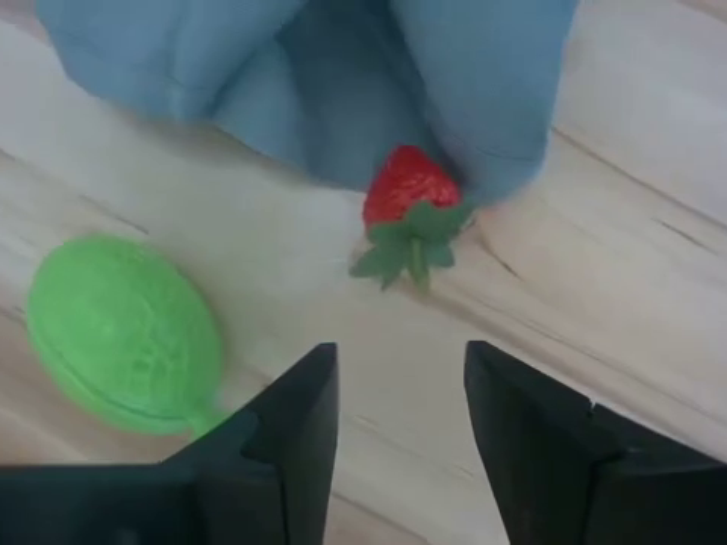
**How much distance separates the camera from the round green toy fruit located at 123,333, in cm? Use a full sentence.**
The picture puts the round green toy fruit located at 123,333 at a depth of 13.6 cm.

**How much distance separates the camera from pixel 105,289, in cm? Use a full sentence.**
The picture puts pixel 105,289 at a depth of 14.1 cm.

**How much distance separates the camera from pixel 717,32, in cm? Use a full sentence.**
The picture puts pixel 717,32 at a depth of 17.0 cm.

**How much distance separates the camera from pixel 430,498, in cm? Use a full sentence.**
The picture puts pixel 430,498 at a depth of 17.6 cm.

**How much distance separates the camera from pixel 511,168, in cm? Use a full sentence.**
The picture puts pixel 511,168 at a depth of 15.2 cm.

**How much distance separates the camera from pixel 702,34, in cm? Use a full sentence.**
The picture puts pixel 702,34 at a depth of 17.0 cm.

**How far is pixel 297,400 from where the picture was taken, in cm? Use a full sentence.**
Relative to the camera, pixel 297,400 sits at a depth of 7.6 cm.

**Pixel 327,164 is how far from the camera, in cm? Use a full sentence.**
The depth of pixel 327,164 is 17.2 cm.

